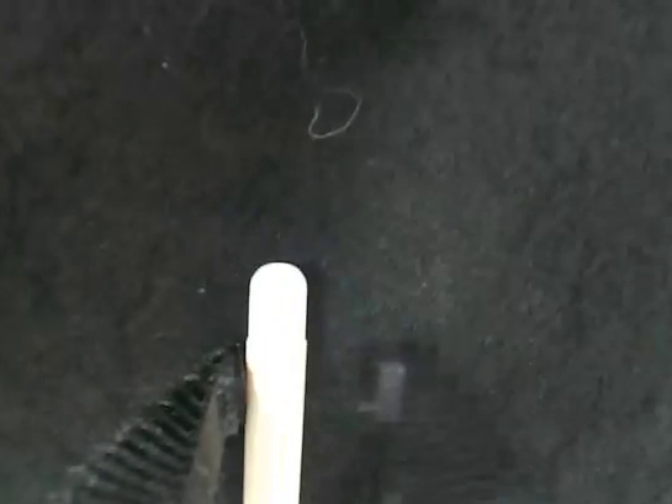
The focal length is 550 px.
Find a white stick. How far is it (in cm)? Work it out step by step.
Location: (274, 406)
Opposite edges: (244, 426), (302, 427)
Size in pixels = sqrt((302 - 244)**2 + (427 - 426)**2) = 58 px
Physical size ~ 1.3 cm
Depth = focal length * physical size / size in pixels = 550 * 1.3 / 58 = 12.3 cm
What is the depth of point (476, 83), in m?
0.117
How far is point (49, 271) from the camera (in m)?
0.116
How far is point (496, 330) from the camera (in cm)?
13.2
